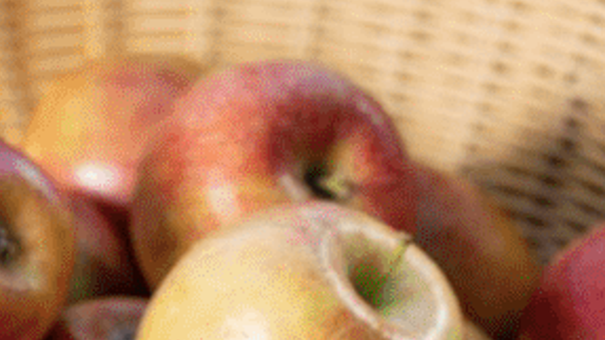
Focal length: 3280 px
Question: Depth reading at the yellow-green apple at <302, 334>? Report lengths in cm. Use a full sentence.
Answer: The distance between the lens and the yellow-green apple at <302, 334> is 81.3 cm.

